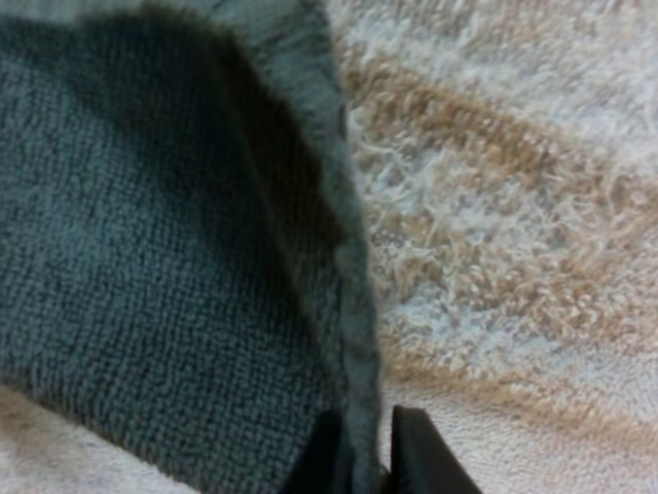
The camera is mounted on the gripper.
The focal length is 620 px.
### depth of the spot at pixel 4,195
No need to be exact. Tell me briefly.
Approximately 14 centimetres.

### Distance from camera to the spot at pixel 579,106: does it exceed 31 centimetres?
No

### Give an estimate of the distance between the spot at pixel 335,238 and the spot at pixel 579,106. No need to be exact. Tell me briefly.
7 centimetres or so.

### Compute the depth of the spot at pixel 124,358 in camera coordinates. No need to be exact. Answer in a sentence.
The depth is 14 centimetres.

### Checking: how far is the spot at pixel 166,257 from my camera right now? No need to be exact. Tell me briefly.
14 centimetres from the camera.

